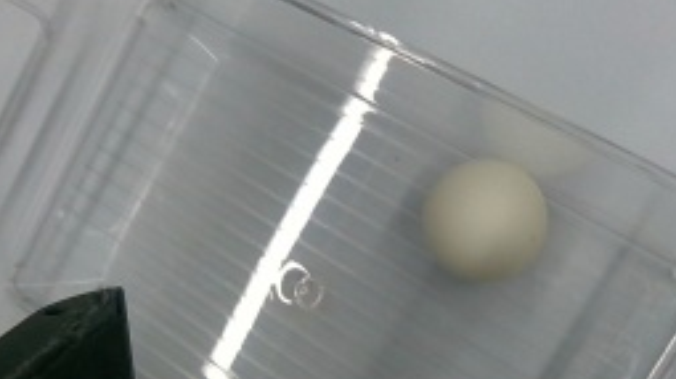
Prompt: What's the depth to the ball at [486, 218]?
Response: roughly 193 millimetres

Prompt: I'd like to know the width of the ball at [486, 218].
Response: roughly 43 millimetres

